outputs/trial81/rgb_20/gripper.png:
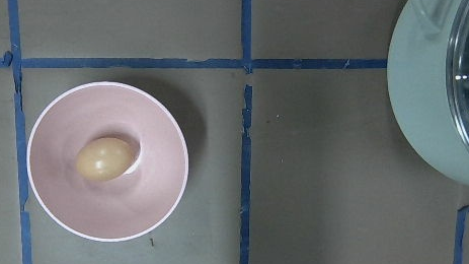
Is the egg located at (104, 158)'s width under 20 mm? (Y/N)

N.

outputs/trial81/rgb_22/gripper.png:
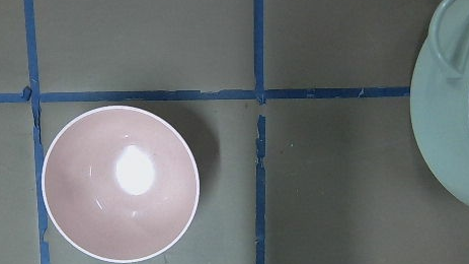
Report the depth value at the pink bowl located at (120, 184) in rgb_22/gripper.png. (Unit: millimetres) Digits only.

500

